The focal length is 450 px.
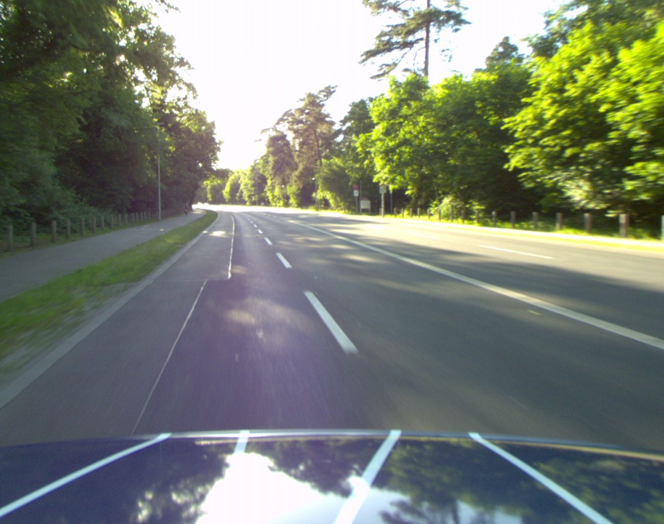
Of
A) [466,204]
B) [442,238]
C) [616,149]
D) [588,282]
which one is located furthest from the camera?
[466,204]

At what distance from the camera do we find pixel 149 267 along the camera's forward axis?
11.0m

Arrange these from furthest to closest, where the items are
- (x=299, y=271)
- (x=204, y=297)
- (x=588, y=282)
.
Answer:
(x=299, y=271) > (x=588, y=282) > (x=204, y=297)

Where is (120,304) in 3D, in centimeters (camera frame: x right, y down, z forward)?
(-368, 75, 729)

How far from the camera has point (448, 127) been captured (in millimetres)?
32691

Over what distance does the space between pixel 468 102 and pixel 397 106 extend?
218 inches

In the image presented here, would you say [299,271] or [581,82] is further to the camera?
[581,82]

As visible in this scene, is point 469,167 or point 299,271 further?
point 469,167

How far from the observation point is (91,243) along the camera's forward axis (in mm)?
17097

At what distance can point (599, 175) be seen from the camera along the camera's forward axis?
2044 centimetres

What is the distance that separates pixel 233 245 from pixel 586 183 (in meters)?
15.0

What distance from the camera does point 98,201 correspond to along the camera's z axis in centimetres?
2976

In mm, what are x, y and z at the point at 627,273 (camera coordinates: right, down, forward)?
(5867, 134, 10675)

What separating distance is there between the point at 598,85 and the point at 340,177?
43.7 m

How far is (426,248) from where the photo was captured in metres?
15.1

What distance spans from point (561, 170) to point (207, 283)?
60.6 feet

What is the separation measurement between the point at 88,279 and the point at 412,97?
30.1m

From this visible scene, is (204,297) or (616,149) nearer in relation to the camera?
(204,297)

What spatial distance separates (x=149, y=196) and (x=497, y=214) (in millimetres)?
30922

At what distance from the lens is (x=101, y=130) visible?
29.3 m

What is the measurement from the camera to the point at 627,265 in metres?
11.7

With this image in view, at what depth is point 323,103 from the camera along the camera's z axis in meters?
64.4

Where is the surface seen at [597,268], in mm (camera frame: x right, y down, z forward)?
(5573, 36, 11160)
